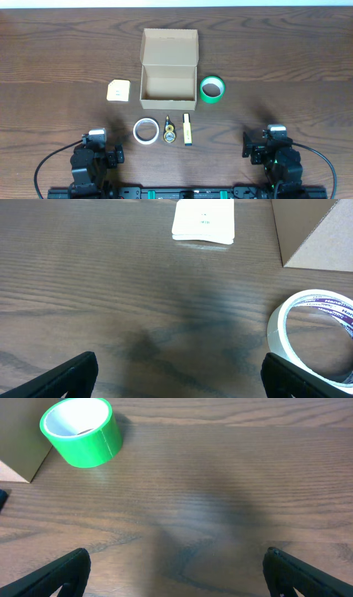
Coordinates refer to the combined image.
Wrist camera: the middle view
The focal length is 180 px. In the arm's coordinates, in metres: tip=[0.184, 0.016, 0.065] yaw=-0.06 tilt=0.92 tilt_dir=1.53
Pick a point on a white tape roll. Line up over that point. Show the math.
White tape roll: pixel (311, 336)
Going straight down, the gripper lands at: (178, 373)
Offset right in the image ≈ 0.133 m
Offset up in the image ≈ 0.034 m
Image right, in the arm's axes = (cos(yaw), sin(yaw)) = (cos(-0.06), sin(-0.06)) = (0.998, -0.060)
Image up, in the arm's axes = (-sin(yaw), cos(yaw)) = (0.060, 0.998)
Move = offset right × image right + offset up × image up = 0.133 × (0.998, -0.060) + 0.034 × (0.060, 0.998) = (0.135, 0.026) m
Goal = tip + move = (0.184, 0.016) + (0.135, 0.026) = (0.319, 0.042) m
Length of the move = √(0.135² + 0.026²) = 0.137 m
Lined up already (within 0.02 m)? 0.137 ≥ 0.02, so no
